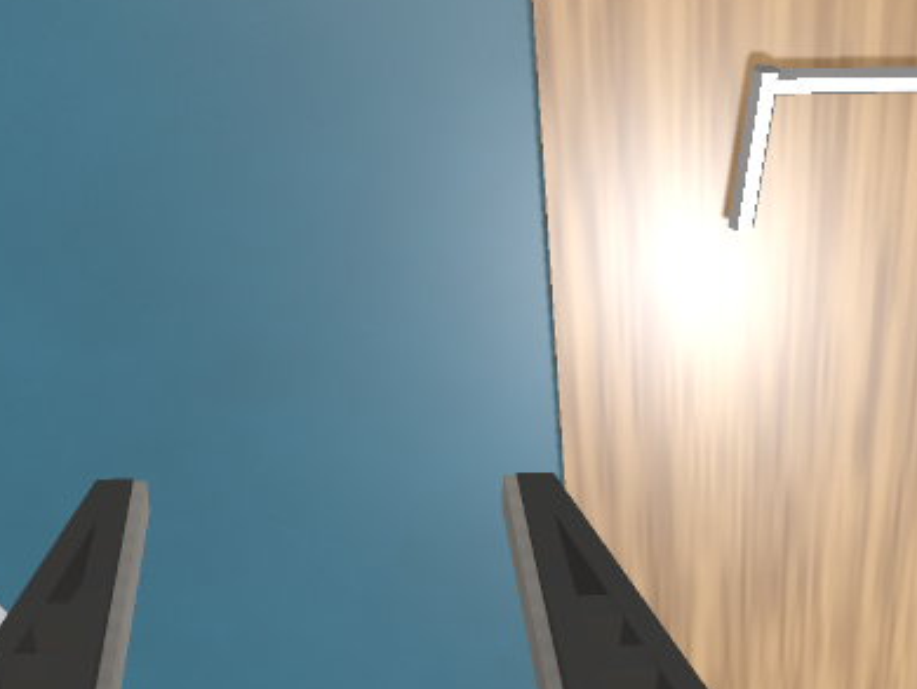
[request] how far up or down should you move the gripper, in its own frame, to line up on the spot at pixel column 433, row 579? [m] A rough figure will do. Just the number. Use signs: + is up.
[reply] -0.12
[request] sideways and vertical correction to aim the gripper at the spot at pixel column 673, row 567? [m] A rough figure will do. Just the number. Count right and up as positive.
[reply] [0.08, -0.11]
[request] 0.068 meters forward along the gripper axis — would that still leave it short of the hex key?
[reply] Yes.
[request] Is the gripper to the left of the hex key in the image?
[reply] Yes.
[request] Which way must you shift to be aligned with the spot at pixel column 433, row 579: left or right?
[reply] right
